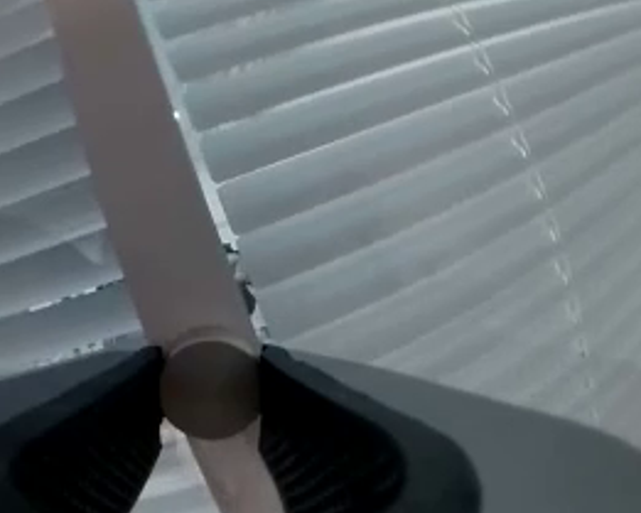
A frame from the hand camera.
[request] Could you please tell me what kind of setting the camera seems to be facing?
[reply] The camera is facing what appears to be a window area covered with blinds.
[request] Checking: how far is pixel [433, 352] from pixel [136, 158] (inches)?
[reply] A string stretched from pixel [433, 352] to pixel [136, 158] would measure 5.5 inches.
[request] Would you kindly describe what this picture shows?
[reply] Two dark gripper fingers and a round greyish-brown part are in the foreground, with pale slatted blinds and a wide slanting strip behind them.
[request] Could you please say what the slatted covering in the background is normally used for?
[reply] Blocking light and giving privacy
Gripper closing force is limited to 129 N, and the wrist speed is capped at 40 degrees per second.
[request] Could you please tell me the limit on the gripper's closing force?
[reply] 129 N
[request] Which one's nearer, pixel [136, 158] or pixel [119, 322]?
[reply] For pixel [136, 158] versus pixel [119, 322], closer to the camera is pixel [136, 158].
[request] Tell me how far it is between pixel [497, 305] and the point near [109, 1]. In inches, please.
[reply] From pixel [497, 305] to the point near [109, 1] it is 8.0 inches.
